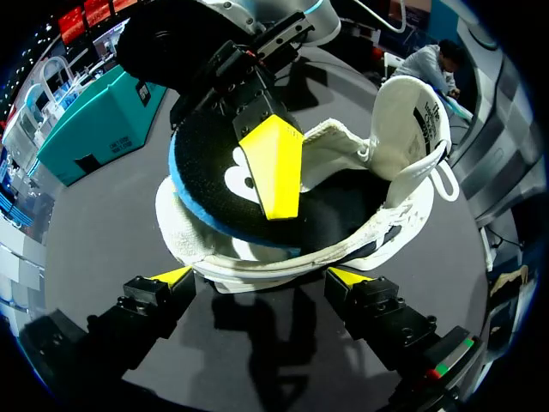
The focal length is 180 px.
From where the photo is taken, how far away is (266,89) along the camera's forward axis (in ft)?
0.24

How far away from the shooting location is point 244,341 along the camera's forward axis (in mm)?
142

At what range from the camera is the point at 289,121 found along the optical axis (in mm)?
72

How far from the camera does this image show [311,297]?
163mm

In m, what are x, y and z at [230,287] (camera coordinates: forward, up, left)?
(0.153, -0.075, 0.035)

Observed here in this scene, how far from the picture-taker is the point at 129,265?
173mm

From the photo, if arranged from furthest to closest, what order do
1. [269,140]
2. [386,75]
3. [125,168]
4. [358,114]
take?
[386,75] > [358,114] > [125,168] > [269,140]

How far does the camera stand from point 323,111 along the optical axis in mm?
296

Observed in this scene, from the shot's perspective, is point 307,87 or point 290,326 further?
point 307,87

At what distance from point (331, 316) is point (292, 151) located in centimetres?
16.6

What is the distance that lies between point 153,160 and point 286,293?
278 millimetres

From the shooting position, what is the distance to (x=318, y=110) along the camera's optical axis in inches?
11.69

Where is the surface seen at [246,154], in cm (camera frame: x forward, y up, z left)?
(7.1, 2.0, 0.9)

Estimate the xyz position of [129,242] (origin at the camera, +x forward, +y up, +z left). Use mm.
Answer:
(187, -49, 186)

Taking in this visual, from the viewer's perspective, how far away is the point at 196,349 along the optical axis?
0.13 m

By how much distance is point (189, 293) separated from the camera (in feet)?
0.32

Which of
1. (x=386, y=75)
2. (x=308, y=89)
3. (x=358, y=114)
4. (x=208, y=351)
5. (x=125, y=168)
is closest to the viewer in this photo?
(x=208, y=351)

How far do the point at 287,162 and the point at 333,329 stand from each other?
0.563ft

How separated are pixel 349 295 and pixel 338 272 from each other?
0.079 ft

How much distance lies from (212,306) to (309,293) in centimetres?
10.0

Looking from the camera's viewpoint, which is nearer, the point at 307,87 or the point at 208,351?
the point at 208,351

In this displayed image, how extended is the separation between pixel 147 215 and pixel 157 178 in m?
0.06
